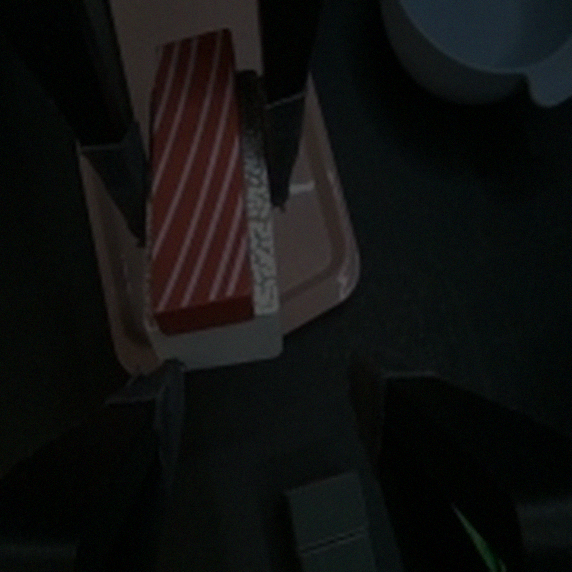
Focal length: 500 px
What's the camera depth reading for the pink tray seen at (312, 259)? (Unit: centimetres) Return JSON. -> {"estimate_cm": 31.5}
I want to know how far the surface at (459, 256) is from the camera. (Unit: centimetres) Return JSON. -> {"estimate_cm": 32.6}
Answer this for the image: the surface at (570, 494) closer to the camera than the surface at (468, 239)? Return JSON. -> {"estimate": true}
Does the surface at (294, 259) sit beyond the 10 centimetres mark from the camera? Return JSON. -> {"estimate": true}
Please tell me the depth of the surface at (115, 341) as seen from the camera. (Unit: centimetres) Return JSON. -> {"estimate_cm": 28.7}
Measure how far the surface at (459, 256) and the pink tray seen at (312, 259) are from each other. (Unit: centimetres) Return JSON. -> {"estimate_cm": 9.3}
